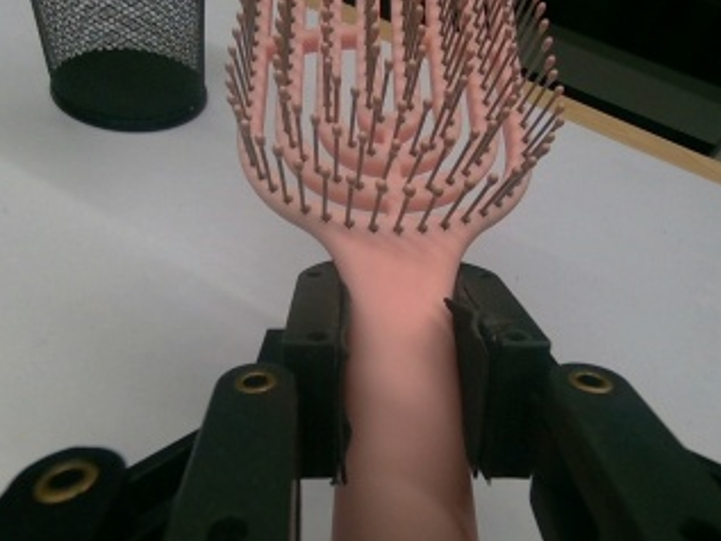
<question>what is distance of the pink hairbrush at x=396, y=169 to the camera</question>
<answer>Around 9.5 centimetres</answer>
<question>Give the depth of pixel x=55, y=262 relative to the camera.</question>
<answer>Around 19.3 centimetres</answer>
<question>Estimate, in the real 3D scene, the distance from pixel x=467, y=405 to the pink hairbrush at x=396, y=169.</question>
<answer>Around 4.5 centimetres</answer>
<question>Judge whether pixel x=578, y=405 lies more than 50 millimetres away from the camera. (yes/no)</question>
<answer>Yes</answer>
